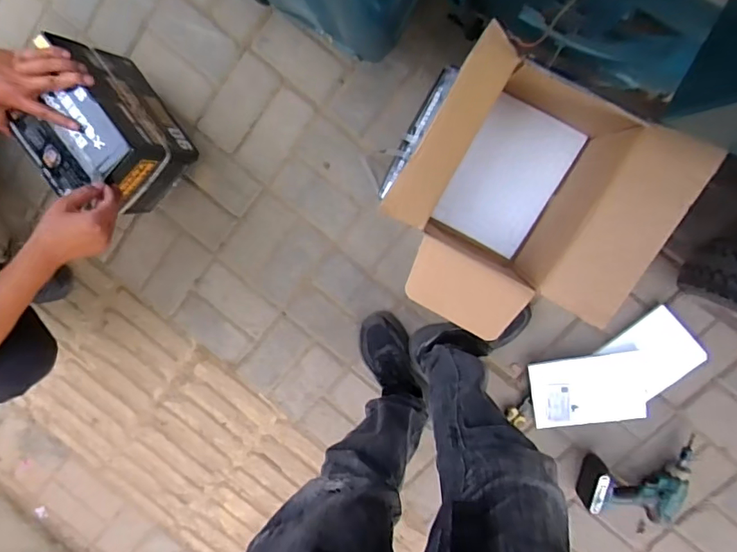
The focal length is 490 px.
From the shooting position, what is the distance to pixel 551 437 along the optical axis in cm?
107.8

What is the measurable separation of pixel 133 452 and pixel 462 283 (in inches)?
39.65

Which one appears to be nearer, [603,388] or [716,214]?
[716,214]

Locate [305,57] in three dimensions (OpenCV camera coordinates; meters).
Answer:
(-0.131, -0.442, 1.001)

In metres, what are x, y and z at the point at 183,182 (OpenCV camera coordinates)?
(-0.409, -0.206, 1.063)

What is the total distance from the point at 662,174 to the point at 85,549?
153.8 cm

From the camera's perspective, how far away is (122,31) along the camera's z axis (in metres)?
1.01

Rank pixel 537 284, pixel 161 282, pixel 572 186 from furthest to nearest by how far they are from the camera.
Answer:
pixel 161 282
pixel 572 186
pixel 537 284

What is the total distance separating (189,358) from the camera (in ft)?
3.75

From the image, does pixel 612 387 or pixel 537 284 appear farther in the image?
pixel 612 387

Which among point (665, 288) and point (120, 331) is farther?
point (120, 331)

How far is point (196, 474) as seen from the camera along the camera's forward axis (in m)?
1.18

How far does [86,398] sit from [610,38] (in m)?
1.30

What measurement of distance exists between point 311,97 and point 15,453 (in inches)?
46.96

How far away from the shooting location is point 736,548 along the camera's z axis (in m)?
1.07

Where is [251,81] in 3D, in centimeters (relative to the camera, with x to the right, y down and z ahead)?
(-24.2, -39.9, 100.3)

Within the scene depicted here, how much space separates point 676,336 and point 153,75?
117.4 centimetres

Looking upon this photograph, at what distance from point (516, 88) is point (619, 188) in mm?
258

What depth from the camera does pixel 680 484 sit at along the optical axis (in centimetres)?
103.8

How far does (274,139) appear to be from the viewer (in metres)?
1.03

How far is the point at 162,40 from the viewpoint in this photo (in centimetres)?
101.4

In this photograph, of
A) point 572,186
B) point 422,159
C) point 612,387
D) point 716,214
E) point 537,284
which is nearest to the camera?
point 422,159

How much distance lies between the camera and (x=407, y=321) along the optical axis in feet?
3.51
